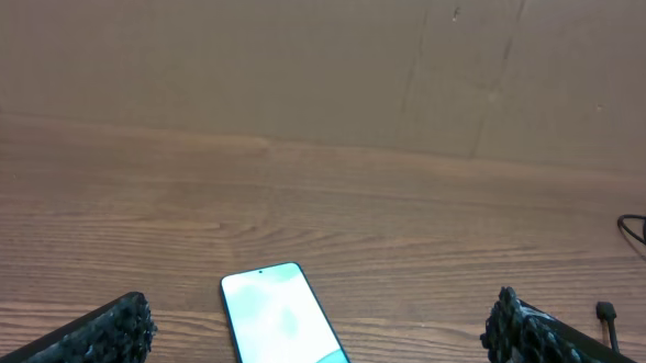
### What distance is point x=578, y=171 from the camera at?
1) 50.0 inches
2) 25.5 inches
2) 25.5 inches

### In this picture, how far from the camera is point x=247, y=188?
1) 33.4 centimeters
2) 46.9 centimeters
2) 46.9 centimeters

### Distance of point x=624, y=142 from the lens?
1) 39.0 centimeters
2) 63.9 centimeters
2) 63.9 centimeters

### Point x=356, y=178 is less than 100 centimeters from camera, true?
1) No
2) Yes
2) Yes

